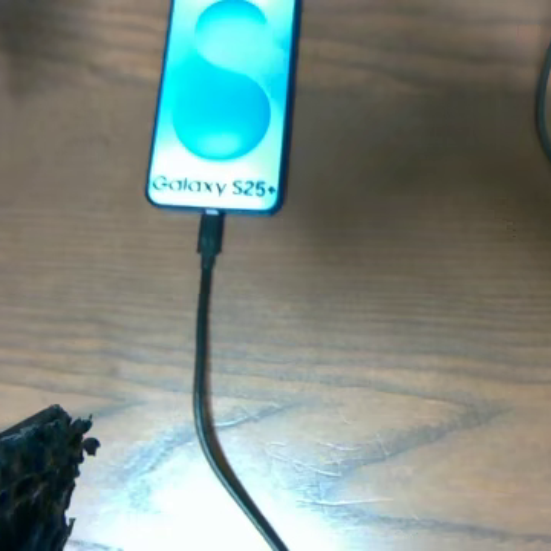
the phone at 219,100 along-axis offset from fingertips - 0.221 m.
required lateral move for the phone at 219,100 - Left.
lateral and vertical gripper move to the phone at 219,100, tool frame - Left by 0.055 m, up by 0.044 m.
